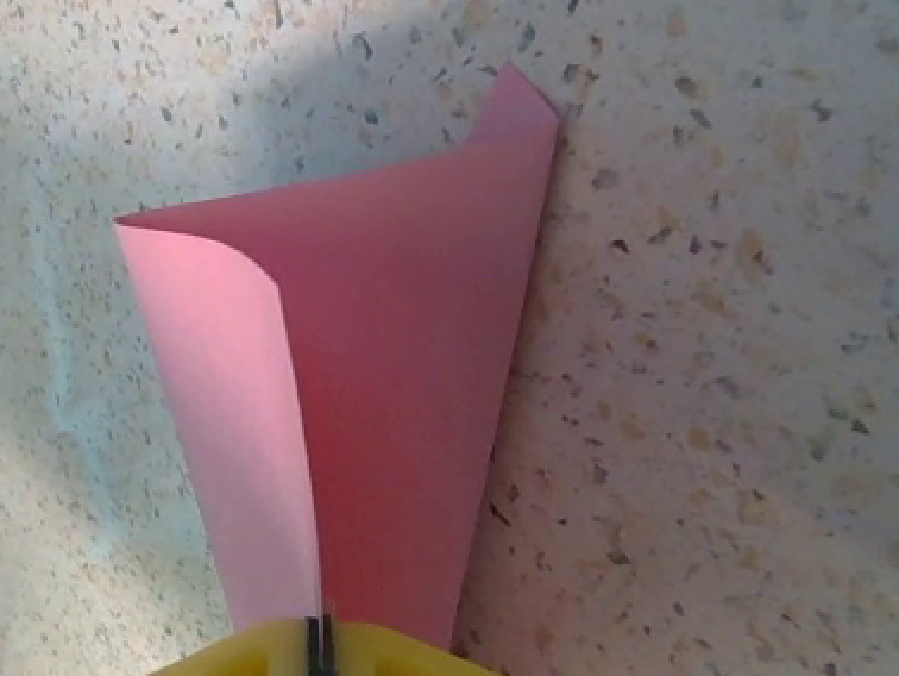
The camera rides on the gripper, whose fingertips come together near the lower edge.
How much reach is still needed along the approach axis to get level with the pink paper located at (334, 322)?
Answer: The pink paper located at (334, 322): 0.028 m.
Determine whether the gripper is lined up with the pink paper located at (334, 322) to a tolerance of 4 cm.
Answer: Yes
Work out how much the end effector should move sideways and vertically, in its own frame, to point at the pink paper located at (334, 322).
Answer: Shift 0.001 m right and 0.025 m up.
